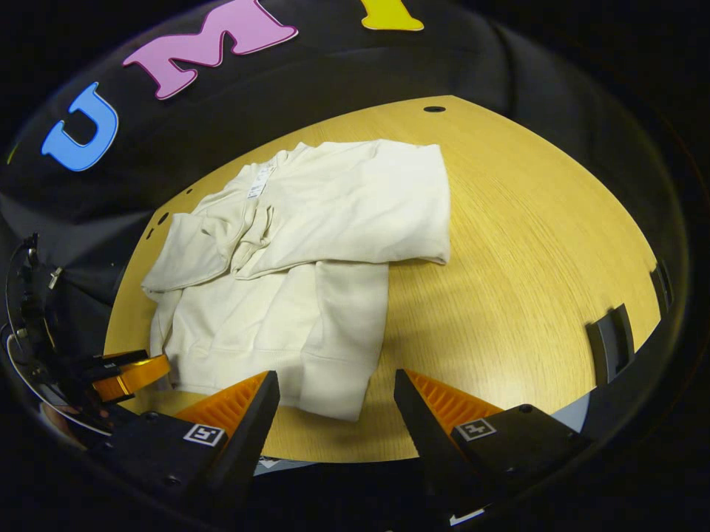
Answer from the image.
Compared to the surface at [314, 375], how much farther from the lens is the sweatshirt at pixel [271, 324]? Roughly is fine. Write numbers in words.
four centimetres

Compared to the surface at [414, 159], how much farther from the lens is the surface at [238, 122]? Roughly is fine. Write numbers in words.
fifteen centimetres

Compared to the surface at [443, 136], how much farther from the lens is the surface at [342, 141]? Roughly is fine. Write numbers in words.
eight centimetres

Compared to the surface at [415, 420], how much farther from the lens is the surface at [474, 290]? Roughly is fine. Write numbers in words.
ten centimetres

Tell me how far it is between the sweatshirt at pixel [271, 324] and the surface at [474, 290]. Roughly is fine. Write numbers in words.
nineteen centimetres

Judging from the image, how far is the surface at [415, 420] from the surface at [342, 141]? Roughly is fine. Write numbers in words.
fifty-one centimetres

